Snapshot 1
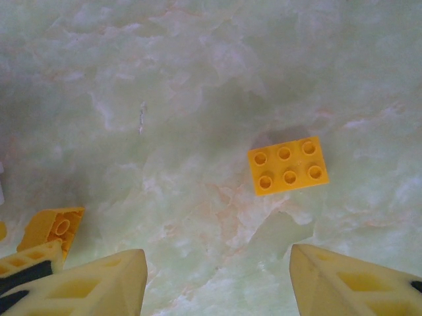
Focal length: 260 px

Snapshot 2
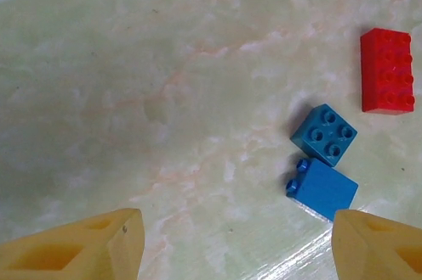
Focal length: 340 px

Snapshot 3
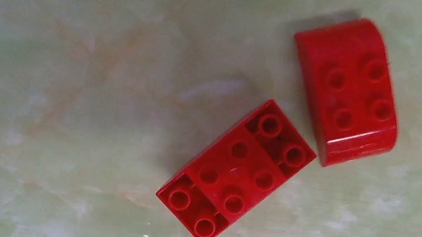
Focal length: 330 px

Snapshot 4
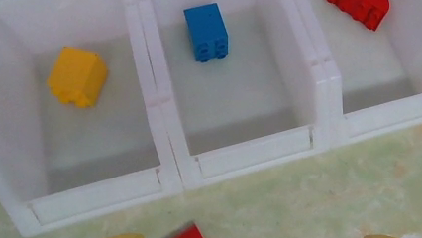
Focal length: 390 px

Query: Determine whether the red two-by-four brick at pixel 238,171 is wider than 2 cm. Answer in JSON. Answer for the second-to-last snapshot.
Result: {"result": true}
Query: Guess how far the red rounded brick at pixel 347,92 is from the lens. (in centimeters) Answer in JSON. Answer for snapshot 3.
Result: {"result_cm": 13.3}
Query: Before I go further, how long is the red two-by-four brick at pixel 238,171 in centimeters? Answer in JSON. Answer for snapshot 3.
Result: {"result_cm": 6.2}
